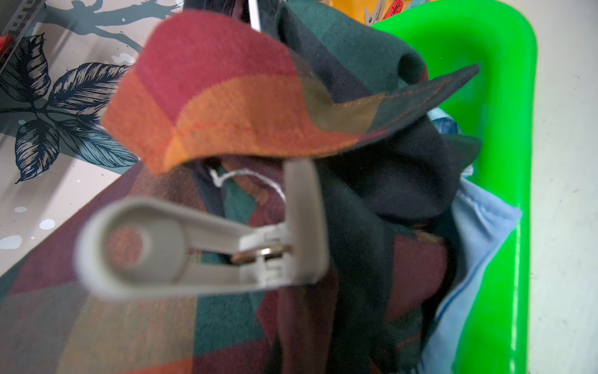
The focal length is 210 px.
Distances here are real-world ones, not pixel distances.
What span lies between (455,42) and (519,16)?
0.032 meters

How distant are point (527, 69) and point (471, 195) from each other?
0.069m

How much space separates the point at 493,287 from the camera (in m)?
0.081

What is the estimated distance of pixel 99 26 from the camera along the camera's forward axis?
469 millimetres

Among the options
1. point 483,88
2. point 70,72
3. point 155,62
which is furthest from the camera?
point 70,72

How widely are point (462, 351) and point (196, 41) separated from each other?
141mm

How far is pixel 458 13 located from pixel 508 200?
4.72 inches

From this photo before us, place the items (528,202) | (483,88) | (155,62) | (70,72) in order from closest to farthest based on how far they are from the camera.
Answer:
(155,62) → (528,202) → (483,88) → (70,72)

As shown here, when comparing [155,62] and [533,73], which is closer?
[155,62]

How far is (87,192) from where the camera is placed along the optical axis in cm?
50.8

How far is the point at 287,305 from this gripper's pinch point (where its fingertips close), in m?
0.032

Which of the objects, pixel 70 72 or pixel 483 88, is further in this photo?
pixel 70 72

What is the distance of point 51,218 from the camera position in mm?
476

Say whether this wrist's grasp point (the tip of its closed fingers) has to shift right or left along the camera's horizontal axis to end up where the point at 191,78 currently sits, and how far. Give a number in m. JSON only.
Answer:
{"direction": "left", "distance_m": 0.032}

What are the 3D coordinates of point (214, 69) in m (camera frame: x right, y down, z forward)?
(-0.025, -0.032, 0.063)

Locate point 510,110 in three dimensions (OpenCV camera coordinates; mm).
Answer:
(102, -32, 100)

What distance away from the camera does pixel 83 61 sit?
463 millimetres

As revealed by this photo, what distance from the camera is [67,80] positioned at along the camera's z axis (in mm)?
453

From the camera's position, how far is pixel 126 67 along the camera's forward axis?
1.681 feet

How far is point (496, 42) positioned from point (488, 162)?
0.235ft

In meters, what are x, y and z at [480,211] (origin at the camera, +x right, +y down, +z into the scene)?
(0.079, 0.012, 0.091)

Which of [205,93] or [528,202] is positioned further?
[528,202]

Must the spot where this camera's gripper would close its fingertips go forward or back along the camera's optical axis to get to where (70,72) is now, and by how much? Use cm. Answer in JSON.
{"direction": "forward", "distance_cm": 35.8}

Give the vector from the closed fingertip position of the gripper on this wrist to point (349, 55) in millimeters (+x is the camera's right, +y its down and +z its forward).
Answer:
(24, -107, 4)

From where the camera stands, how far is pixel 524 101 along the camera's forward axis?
9.9 cm

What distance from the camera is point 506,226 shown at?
85mm
